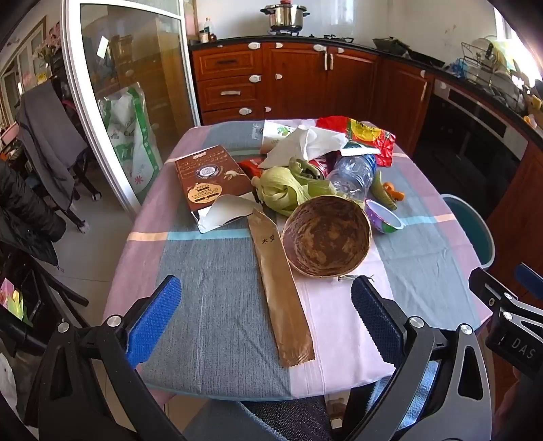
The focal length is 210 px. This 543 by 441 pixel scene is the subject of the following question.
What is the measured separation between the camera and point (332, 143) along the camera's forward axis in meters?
0.277

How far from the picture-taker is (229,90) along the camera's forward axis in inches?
43.79

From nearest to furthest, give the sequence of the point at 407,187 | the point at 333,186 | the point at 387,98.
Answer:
the point at 333,186 < the point at 407,187 < the point at 387,98

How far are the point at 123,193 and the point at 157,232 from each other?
0.988 feet

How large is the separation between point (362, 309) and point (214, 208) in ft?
0.771

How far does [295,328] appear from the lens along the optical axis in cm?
18.3

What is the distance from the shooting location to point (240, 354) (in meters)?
0.174

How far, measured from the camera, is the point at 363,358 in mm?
163

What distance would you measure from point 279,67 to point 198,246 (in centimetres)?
124.7

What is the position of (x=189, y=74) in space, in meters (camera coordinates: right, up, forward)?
(-0.448, 0.867, 0.955)

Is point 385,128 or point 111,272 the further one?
point 385,128

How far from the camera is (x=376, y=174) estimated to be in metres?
0.325

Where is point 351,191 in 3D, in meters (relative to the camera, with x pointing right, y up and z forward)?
(0.120, 0.041, 0.274)

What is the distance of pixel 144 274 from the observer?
9.21 inches

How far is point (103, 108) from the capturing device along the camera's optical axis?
0.689 meters

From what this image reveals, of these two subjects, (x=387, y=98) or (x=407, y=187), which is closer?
(x=407, y=187)

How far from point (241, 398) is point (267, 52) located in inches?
55.77

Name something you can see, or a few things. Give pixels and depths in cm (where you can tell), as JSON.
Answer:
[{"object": "red wrapper", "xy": [370, 136], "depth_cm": 36.9}, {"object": "clear plastic bottle", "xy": [353, 175]}, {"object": "long brown paper sleeve", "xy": [280, 288], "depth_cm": 21.7}, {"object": "grey coat", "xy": [48, 136]}, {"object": "checked tablecloth", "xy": [217, 288], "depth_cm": 22.5}, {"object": "small plastic cup", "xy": [385, 217]}]
